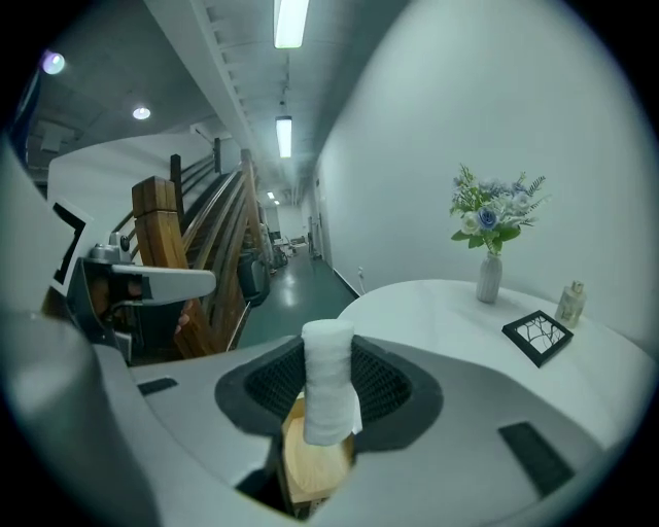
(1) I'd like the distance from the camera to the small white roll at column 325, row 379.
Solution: Somewhere near 95 millimeters.
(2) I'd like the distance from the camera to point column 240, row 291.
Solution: Somewhere near 1610 millimeters.
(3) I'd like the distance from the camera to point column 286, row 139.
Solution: Somewhere near 1855 millimeters.
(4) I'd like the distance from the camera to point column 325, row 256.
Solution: Somewhere near 3451 millimeters.
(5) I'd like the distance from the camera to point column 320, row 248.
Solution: Somewhere near 3785 millimeters.
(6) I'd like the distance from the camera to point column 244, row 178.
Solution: Somewhere near 2001 millimeters.
